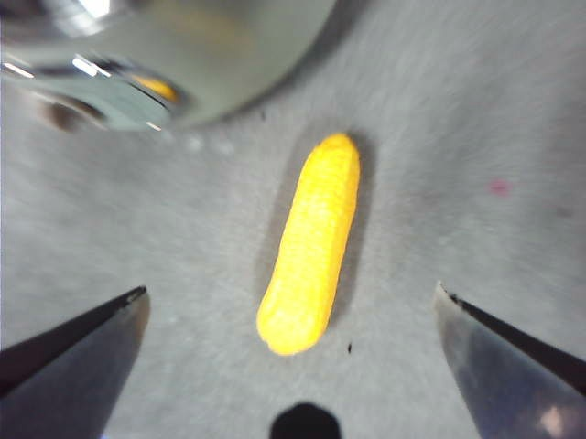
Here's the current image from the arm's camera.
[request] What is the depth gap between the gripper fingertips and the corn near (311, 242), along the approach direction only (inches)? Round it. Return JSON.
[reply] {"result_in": 4}
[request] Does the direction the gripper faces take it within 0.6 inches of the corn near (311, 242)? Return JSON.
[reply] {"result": false}
